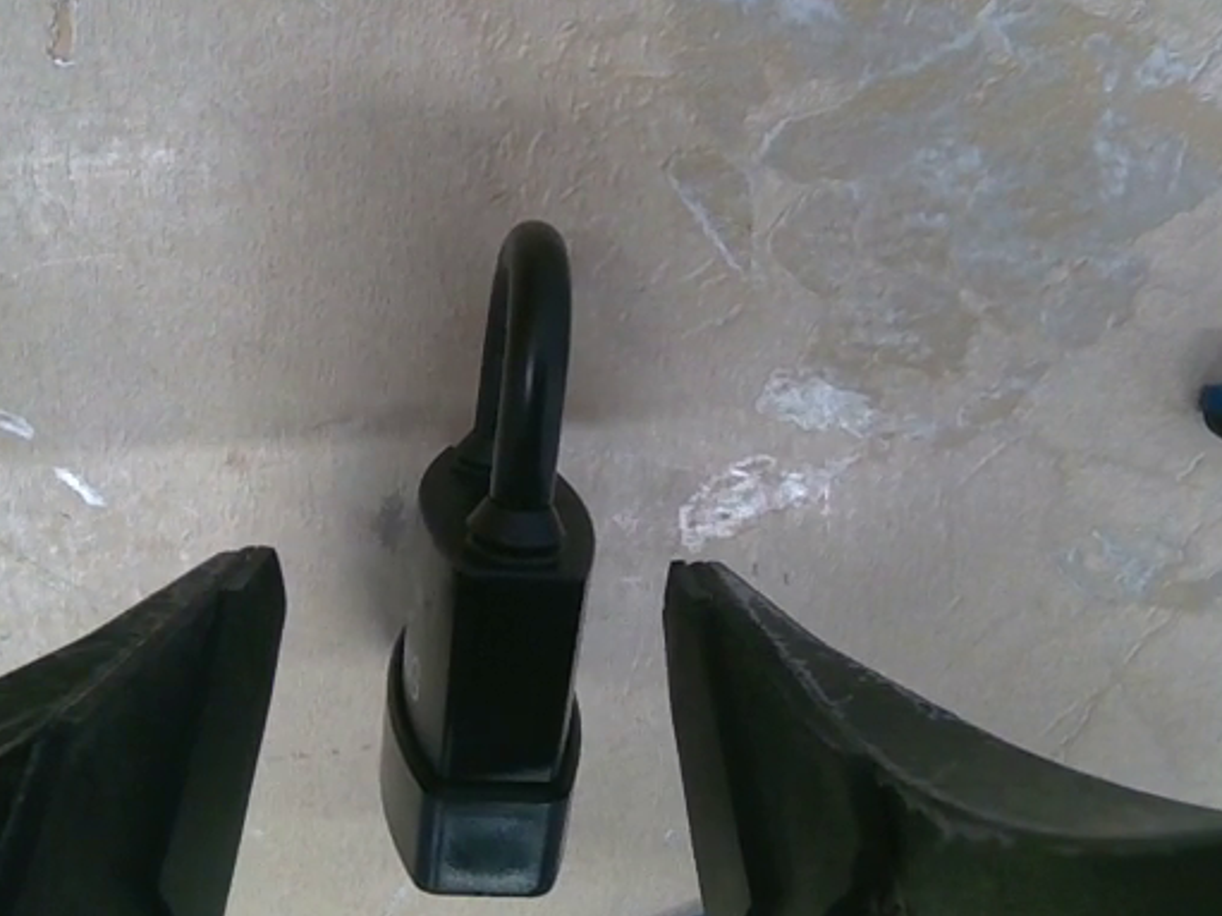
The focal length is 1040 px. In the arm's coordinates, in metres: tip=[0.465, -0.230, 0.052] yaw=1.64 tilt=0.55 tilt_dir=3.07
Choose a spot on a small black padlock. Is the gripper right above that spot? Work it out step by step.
Small black padlock: pixel (489, 711)
Going straight down, the gripper lands at: (471, 574)
Gap right in the image ~ 0.001 m
Gap up in the image ~ -0.011 m
Image right, in the arm's axes = (cos(yaw), sin(yaw)) = (cos(1.64), sin(1.64)) = (-0.069, 0.998)
Image up, in the arm's axes = (-sin(yaw), cos(yaw)) = (-0.998, -0.069)
Move = gap right * image right + gap up * image up = 0.001 * (-0.069, 0.998) + (-0.011) * (-0.998, -0.069) = (0.011, 0.002) m
Target = tip + move = (0.465, -0.230) + (0.011, 0.002) = (0.476, -0.228) m
Length of the move = sqrt(0.011**2 + 0.002**2) = 0.011 m
Lined up (within 0.02 m)? 0.011 < 0.02, so yes
